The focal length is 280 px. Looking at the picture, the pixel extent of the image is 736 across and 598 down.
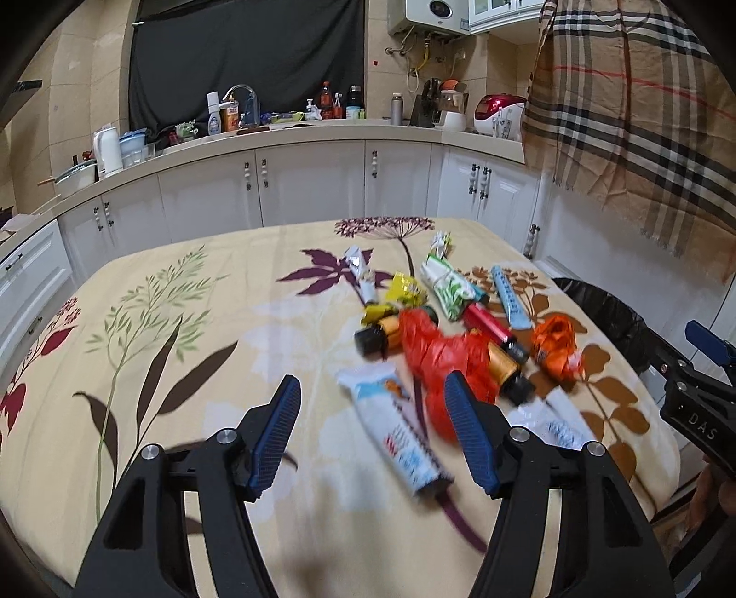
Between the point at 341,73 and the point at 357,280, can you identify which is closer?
the point at 357,280

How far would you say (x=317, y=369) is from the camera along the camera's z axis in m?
0.209

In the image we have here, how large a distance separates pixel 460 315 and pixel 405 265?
113 mm

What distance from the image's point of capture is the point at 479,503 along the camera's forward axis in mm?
125

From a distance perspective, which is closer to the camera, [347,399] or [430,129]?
[347,399]

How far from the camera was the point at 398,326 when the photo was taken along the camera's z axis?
0.210 meters

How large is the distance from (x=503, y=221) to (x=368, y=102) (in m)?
1.131

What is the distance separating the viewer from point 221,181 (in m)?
0.921

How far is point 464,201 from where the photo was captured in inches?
40.13

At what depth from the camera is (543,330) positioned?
0.683ft

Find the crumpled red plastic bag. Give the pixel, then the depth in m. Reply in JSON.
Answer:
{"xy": [433, 354], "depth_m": 0.165}

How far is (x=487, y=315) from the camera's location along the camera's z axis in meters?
0.229

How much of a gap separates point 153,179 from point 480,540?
4.434 feet

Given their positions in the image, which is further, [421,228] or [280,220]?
[280,220]

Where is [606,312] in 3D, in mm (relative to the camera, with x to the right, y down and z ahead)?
(506, 7, 452)

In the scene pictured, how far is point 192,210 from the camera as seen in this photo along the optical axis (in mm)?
944

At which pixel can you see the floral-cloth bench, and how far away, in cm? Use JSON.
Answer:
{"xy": [184, 368], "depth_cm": 19.6}

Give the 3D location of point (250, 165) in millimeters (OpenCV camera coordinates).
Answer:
(-472, -556, 923)

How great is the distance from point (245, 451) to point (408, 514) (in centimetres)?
10.5
